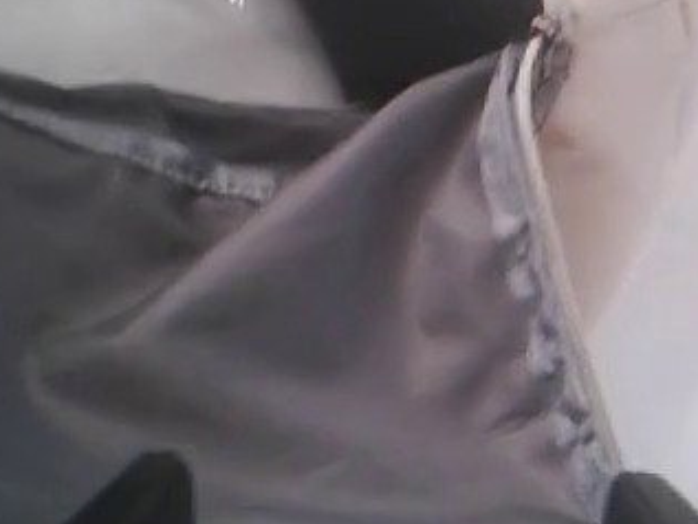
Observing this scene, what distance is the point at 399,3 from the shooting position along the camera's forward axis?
1.166ft

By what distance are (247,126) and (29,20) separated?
0.281 ft

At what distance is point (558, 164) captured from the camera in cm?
34.5

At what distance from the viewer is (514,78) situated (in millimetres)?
305

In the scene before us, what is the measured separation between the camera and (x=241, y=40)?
407 millimetres

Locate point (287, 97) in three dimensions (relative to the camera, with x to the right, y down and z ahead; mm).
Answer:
(-23, -61, 407)

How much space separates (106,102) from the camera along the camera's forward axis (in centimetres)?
38.4

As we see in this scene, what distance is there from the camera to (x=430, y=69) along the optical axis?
14.22 inches

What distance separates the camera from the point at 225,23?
40.8 cm

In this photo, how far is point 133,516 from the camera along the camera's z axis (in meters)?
0.100

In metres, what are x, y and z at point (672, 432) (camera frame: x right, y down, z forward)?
(0.142, 0.075, 0.470)

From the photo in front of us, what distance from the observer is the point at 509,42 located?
0.315 m

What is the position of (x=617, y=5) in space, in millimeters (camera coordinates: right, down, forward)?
(76, -73, 304)

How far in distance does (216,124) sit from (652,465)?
237 millimetres
